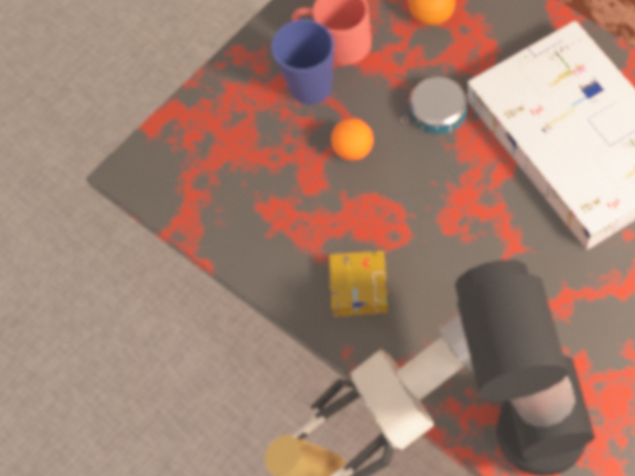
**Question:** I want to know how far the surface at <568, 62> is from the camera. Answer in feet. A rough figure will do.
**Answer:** 5 feet

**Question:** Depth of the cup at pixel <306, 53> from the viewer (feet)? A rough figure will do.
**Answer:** 6 feet

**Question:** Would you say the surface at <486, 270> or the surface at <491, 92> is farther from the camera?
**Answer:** The surface at <491, 92>

